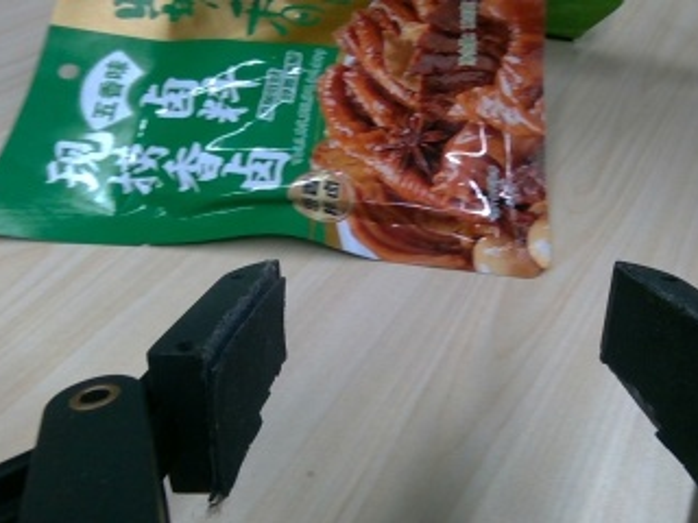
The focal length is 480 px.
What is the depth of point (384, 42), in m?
0.22
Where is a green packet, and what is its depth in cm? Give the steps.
Pixel: (328, 123)
Opposite edges: (9, 138), (542, 138)
Size in the image = 542 - 9 = 533 px
Physical size ~ 23.0 cm
Distance = focal length * physical size / size in the image = 480 * 23.0 / 533 = 20.7 cm
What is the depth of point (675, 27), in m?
0.31
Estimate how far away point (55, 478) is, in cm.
5.0
